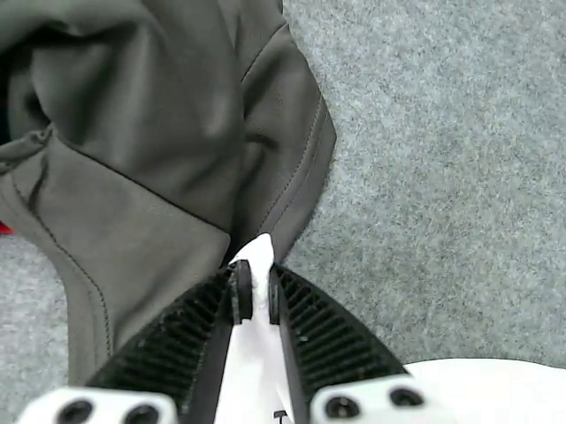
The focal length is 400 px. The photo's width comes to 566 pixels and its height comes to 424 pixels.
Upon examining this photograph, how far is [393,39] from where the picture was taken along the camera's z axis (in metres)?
0.228

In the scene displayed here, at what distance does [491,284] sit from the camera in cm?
21.8

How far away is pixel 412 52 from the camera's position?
0.228 metres

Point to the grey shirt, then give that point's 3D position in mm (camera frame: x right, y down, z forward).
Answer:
[133, 132], at (-43, -23, 126)

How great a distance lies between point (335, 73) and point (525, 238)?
0.458 feet

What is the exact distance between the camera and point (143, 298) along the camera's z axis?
17.1 cm

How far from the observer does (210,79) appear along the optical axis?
14.0 centimetres

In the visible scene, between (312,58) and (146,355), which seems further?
(312,58)

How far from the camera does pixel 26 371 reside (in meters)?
0.180

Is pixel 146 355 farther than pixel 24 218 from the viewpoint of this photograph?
No

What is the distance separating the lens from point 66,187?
0.139m

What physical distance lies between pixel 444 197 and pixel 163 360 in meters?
0.182

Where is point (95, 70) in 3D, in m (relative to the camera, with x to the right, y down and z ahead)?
(-0.051, -0.039, 0.116)

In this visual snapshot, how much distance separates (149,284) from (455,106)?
18.9cm

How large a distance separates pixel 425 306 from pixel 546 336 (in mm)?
72

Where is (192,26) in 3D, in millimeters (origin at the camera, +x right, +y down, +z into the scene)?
(-25, -58, 130)

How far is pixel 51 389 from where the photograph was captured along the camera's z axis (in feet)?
0.594

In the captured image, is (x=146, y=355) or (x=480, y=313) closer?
(x=146, y=355)
